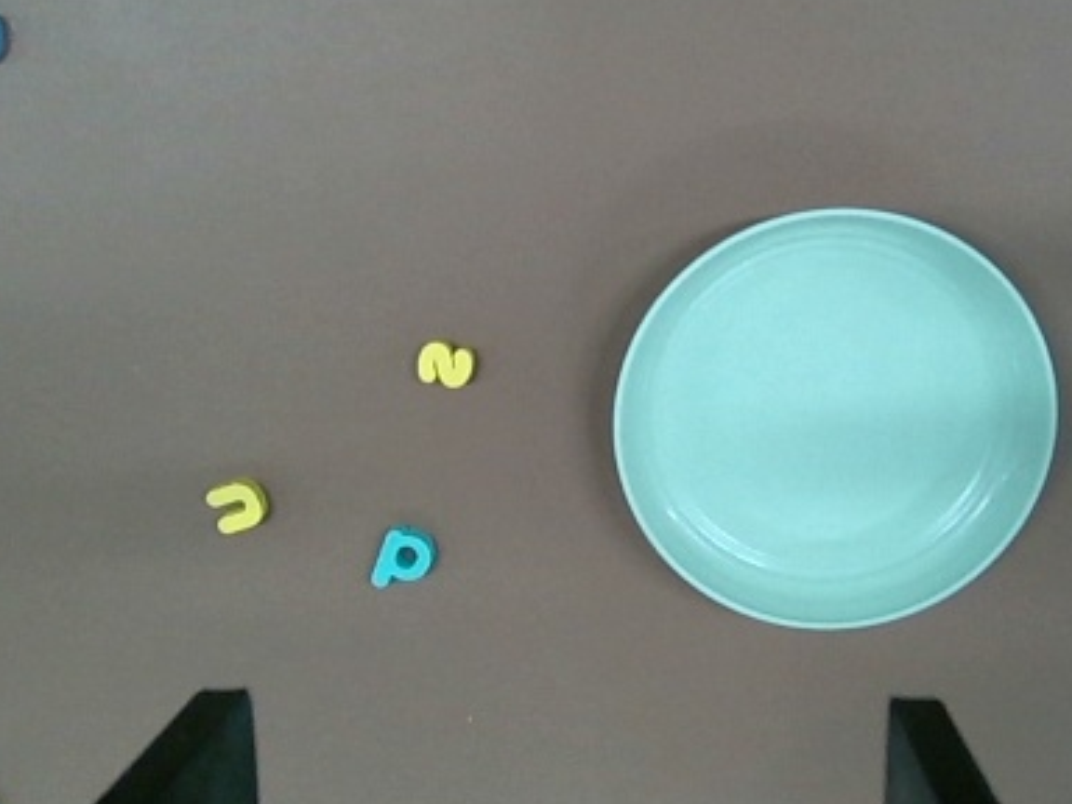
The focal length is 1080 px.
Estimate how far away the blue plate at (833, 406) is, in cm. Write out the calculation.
Actual size: about 19.8 cm
Edge pixels: (615, 418), (1053, 418)
Apparent size = 1053 - 615 = 438 px
Depth = focal length * actual size / apparent size = 1080 * 19.8 / 438 = 48.8 cm
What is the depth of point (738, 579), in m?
0.51
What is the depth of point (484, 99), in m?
0.48
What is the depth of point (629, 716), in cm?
54.7
